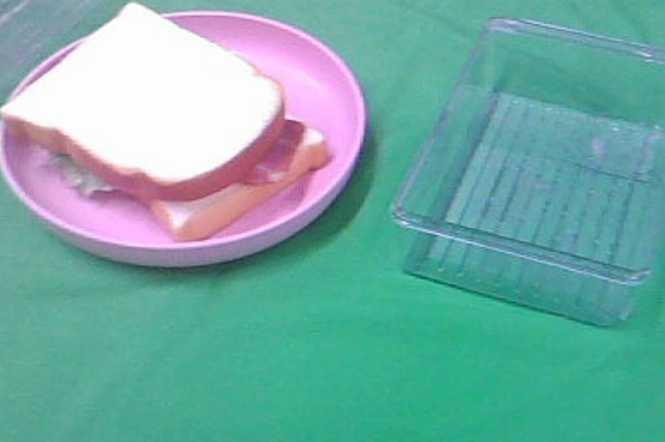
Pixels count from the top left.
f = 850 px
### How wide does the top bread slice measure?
5.1in.

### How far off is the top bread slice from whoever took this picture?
18.9in.

